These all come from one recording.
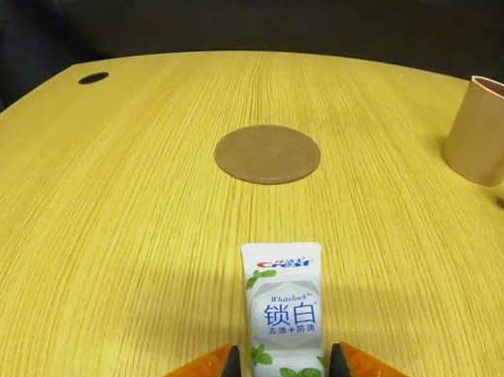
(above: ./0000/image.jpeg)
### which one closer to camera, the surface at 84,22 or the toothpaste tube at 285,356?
toothpaste tube at 285,356

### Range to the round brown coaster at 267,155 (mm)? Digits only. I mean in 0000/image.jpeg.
267

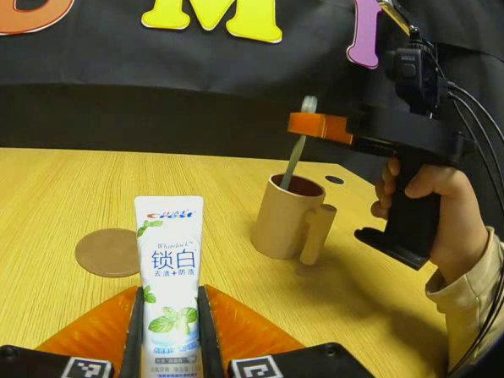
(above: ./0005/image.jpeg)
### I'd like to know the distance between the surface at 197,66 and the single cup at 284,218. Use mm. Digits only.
454

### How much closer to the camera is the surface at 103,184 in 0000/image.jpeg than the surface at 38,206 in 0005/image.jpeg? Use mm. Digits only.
54

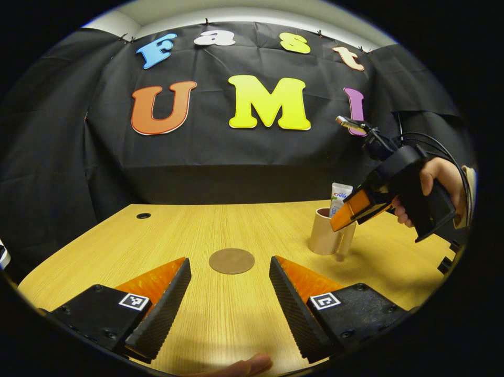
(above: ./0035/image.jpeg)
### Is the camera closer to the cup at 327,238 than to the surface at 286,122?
Yes

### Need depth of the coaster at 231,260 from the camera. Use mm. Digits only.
291

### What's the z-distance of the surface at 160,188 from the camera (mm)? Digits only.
592

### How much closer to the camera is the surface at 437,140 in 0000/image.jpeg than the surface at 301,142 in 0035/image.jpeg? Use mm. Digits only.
353

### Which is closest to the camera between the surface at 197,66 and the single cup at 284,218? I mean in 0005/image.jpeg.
single cup at 284,218

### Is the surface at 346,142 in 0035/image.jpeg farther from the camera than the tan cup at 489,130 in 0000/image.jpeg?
Yes

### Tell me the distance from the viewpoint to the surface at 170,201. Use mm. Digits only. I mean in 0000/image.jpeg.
222

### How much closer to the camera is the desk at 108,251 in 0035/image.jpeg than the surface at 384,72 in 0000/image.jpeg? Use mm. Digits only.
252

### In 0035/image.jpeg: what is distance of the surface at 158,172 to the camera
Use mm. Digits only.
572

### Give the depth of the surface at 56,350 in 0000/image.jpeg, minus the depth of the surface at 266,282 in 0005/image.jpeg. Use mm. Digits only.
-156

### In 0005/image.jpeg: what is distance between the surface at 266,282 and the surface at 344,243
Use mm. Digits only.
171

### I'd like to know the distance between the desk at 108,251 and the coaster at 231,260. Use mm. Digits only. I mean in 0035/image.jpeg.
277

